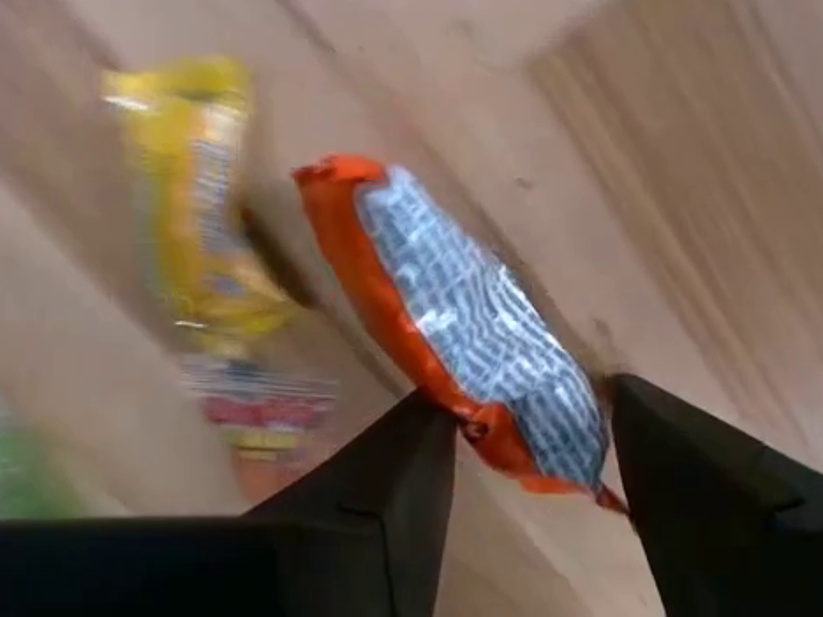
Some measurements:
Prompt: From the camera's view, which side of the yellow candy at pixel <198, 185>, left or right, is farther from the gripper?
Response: Left.

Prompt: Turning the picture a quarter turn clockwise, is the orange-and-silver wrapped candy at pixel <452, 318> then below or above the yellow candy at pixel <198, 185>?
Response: Below.

